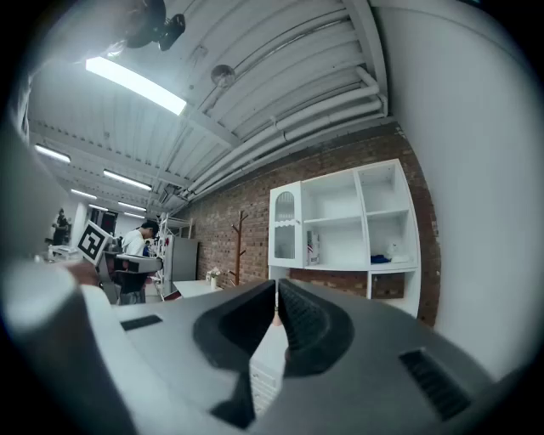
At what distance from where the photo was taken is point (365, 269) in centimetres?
60.0

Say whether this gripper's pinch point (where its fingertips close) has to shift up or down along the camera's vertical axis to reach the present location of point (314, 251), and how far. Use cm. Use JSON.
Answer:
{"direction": "down", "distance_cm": 20.4}

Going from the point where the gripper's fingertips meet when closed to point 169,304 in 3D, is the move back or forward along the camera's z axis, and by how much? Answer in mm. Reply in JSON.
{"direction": "back", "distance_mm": 59}

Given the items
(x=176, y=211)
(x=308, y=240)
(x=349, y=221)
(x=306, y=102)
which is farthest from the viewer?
(x=176, y=211)

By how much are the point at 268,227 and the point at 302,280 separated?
2.263 feet

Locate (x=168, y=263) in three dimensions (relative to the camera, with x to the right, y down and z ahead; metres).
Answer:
(-2.042, 0.899, 1.963)

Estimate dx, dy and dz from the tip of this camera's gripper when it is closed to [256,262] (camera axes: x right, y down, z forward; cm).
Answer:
(-22.2, 48.8, 137.2)

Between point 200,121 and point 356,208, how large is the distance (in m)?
1.93

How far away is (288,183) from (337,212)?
689 millimetres

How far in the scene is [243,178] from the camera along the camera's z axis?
201.4 cm

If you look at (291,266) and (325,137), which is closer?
(291,266)

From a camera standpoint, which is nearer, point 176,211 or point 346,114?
point 346,114

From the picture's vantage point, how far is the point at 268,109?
49.44 inches

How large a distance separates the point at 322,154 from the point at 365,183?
616mm

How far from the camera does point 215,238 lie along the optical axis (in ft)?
7.01

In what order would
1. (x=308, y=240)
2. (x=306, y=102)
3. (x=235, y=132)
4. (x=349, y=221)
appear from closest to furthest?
1. (x=349, y=221)
2. (x=308, y=240)
3. (x=306, y=102)
4. (x=235, y=132)

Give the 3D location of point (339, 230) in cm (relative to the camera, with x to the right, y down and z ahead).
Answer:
(50.5, 10.8, 94.7)

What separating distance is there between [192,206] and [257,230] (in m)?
2.75

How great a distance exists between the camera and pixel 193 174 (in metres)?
2.63

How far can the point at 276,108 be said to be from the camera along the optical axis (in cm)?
124.0

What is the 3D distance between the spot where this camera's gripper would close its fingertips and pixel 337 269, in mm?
744

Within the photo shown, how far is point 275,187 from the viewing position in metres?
1.55

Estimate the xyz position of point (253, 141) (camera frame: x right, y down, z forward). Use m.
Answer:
(-0.241, -0.843, 1.301)

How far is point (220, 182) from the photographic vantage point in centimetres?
214.0

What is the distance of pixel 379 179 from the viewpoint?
784 mm

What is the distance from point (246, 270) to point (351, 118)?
6.758ft

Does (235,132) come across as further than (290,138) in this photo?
Yes
